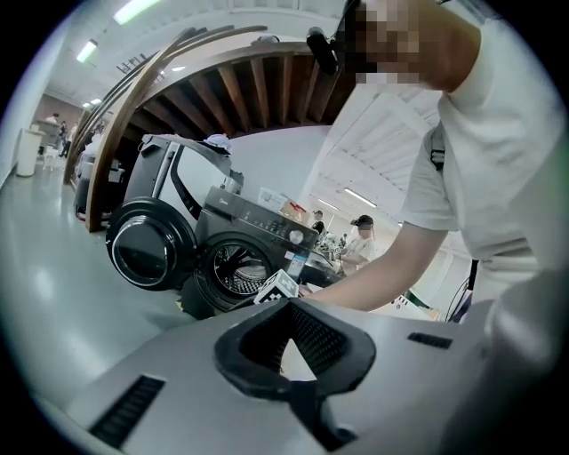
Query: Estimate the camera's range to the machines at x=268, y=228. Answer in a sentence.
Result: The machines at x=268, y=228 lie at roughly 24.4 inches from the camera.
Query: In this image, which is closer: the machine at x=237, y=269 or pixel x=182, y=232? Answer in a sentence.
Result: Measured from the camera, the closer of the machine at x=237, y=269 and pixel x=182, y=232 is pixel x=182, y=232.
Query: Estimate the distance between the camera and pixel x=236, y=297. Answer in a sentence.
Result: The image puts pixel x=236, y=297 at a depth of 28.6 inches.
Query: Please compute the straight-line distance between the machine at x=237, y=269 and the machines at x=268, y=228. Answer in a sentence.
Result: The distance of the machine at x=237, y=269 from the machines at x=268, y=228 is about 26.9 inches.
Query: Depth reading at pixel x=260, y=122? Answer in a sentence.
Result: Along the camera's viewing axis, pixel x=260, y=122 is 64.3 inches out.
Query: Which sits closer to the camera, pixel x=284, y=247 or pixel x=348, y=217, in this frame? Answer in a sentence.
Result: In the depth comparison of pixel x=284, y=247 and pixel x=348, y=217, the closer one is pixel x=284, y=247.
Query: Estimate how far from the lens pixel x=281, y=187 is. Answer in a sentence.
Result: Pixel x=281, y=187 has a depth from the camera of 79.5 inches.
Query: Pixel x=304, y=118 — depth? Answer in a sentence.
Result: Measured from the camera, pixel x=304, y=118 is 66.1 inches away.
